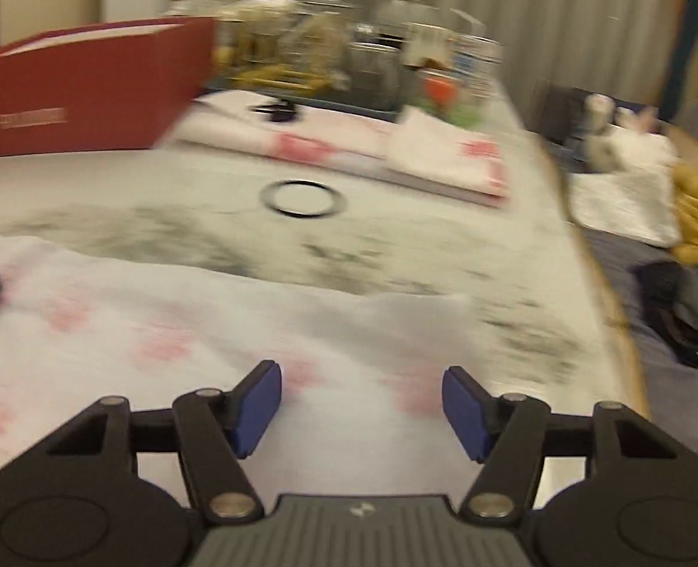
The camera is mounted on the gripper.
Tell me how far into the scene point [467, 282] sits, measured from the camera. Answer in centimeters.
24.6 centimeters
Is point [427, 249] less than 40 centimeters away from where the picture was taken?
yep
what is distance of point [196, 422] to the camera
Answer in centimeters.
8.2 centimeters
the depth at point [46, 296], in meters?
0.188 meters
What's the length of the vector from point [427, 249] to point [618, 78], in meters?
2.155 meters
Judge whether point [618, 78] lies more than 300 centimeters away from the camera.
nope
